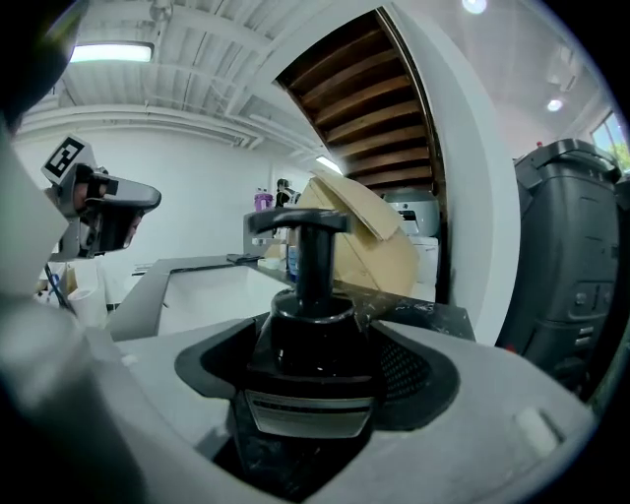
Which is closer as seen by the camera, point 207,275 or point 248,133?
point 207,275

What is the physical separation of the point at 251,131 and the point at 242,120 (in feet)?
0.920

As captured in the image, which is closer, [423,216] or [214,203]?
[423,216]

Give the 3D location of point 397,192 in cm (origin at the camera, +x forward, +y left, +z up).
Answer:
(116.8, -74.3, 51.0)

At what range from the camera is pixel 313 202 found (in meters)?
0.420

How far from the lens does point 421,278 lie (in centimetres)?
70.6

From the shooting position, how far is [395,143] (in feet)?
4.502

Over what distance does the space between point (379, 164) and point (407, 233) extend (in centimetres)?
118.2

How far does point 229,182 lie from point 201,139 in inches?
35.70

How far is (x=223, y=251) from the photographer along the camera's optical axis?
2.212 metres

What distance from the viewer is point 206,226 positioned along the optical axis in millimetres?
2001

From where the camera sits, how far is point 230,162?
2.123 metres

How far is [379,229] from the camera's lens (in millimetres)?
318

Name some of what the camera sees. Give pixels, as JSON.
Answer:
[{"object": "black pump bottle", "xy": [311, 340]}]

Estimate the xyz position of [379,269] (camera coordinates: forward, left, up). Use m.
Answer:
(0.357, -0.168, -0.049)

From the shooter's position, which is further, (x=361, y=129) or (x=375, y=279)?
(x=361, y=129)

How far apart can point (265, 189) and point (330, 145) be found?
4.682 ft

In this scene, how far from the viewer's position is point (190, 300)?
43.7cm
